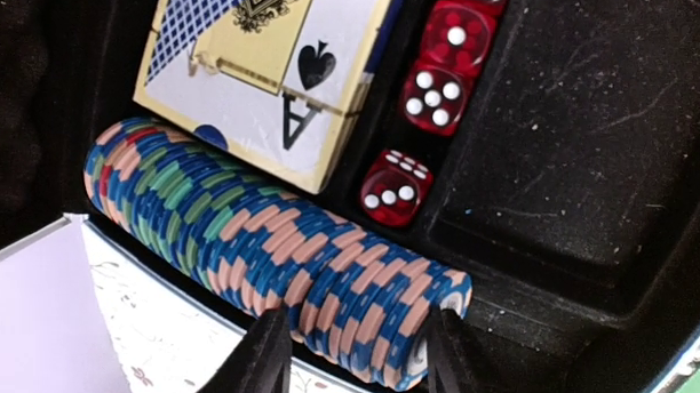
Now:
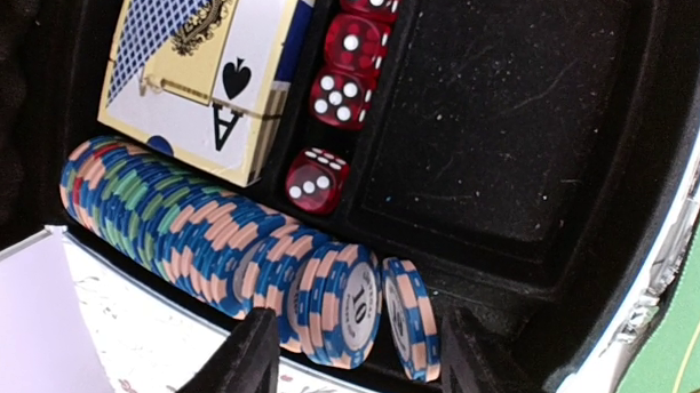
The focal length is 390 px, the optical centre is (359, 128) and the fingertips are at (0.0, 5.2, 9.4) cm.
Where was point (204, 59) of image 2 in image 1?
[275, 39]
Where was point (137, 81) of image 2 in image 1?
[186, 58]
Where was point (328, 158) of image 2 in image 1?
[410, 163]
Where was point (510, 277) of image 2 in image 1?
[584, 302]
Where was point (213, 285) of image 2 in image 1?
[269, 301]
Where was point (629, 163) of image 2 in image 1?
out of view
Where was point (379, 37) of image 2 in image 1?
[488, 32]
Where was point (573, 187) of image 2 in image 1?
[656, 213]
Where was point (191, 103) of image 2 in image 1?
[255, 90]
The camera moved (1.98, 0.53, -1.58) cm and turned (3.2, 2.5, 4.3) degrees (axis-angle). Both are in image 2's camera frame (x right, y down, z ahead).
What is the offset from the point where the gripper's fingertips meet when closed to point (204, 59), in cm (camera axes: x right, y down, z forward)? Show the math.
Match in image 1: (275, 39)
Lens distortion: too large to triangulate
Depth by eye ≈ 10.7 cm
Right of the camera ≈ -4.5 cm
Down from the camera ≈ -2.0 cm
From the fingertips = (right, down, depth) - fingertips = (-4.5, -2.0, 10.7) - (0.0, 5.2, 9.4) = (-4.5, -7.2, 1.3) cm
Between the fingers? no
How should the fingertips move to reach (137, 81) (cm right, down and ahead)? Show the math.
Match in image 1: (186, 58)
Lens distortion: too large to triangulate
Depth by eye ≈ 11.3 cm
Right of the camera ≈ -7.2 cm
Down from the camera ≈ -1.5 cm
From the fingertips = (right, down, depth) - fingertips = (-7.2, -1.5, 11.3) - (0.0, 5.2, 9.4) = (-7.2, -6.7, 1.9) cm
Between the fingers? no
